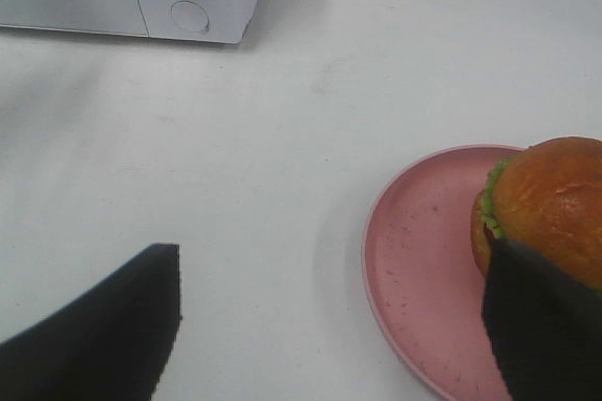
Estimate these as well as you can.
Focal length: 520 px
The remaining forward travel before the fingers are even with the glossy golden-brown burger bun at (580, 212) is sixteen centimetres.
Centering the tool tip on the glossy golden-brown burger bun at (580, 212) calls for a sideways translation of fourteen centimetres to the right.
